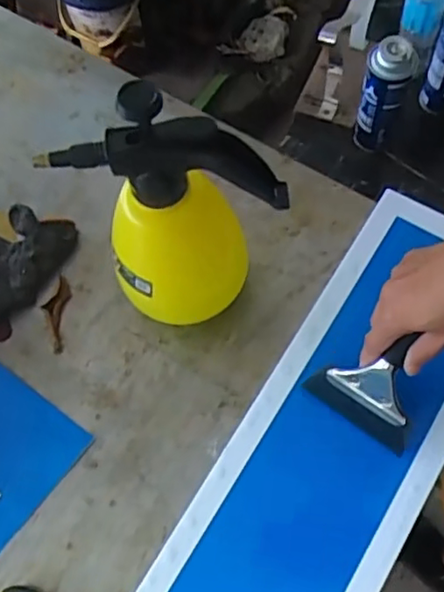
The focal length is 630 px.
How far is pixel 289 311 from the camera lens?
28.17 inches

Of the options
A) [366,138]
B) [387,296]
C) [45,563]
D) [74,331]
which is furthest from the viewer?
[366,138]

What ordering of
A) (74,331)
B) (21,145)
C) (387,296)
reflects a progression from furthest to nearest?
1. (21,145)
2. (74,331)
3. (387,296)

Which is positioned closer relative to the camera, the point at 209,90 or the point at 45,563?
the point at 45,563

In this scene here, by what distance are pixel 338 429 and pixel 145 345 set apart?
9.13 inches

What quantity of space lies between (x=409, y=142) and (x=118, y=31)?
2.643 ft

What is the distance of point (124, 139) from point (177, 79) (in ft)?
3.981

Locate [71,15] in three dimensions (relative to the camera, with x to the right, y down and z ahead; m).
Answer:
(-0.340, -0.634, 1.481)

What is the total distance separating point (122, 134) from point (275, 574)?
0.464 m

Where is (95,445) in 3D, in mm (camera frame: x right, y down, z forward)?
(-134, 159, 663)

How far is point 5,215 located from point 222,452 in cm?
38.5

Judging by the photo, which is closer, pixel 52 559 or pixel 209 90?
pixel 52 559

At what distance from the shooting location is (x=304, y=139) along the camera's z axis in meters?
0.992

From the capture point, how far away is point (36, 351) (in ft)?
2.330

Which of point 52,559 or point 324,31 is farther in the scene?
point 324,31

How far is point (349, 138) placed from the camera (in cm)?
99.3

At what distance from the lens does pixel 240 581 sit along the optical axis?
2.087 ft

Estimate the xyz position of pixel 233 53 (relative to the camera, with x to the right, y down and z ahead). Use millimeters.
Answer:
(30, -604, 1611)

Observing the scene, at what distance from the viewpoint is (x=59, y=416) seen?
676mm

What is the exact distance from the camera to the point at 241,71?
5.206ft

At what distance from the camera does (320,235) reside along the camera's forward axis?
29.03 inches

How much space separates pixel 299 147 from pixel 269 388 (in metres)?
0.477

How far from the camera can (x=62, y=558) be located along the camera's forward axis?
24.54 inches
